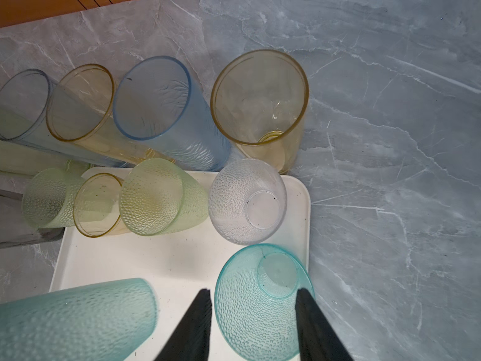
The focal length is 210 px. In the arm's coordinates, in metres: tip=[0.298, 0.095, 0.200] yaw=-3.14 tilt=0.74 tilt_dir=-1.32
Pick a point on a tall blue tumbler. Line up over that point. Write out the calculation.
Tall blue tumbler: pixel (155, 86)
Going straight down, the gripper lands at: (285, 258)
Gap right in the picture ~ -0.127 m
Gap up in the picture ~ 0.175 m
Picture right, in the arm's axes = (cos(yaw), sin(yaw)) = (cos(-3.14), sin(-3.14)) = (-1.000, -0.002)
Picture up, in the arm's axes = (-sin(yaw), cos(yaw)) = (0.002, -1.000)
Move = gap right * picture right + gap up * picture up = -0.127 * (-1.000, -0.002) + 0.175 * (0.002, -1.000) = (0.127, -0.175) m
Target = tip + move = (0.298, 0.095) + (0.127, -0.175) = (0.425, -0.080) m
Distance to move = sqrt(0.127**2 + (-0.175)**2) = 0.216 m
Already lined up (within 0.02 m)? 0.216 >= 0.02, so no
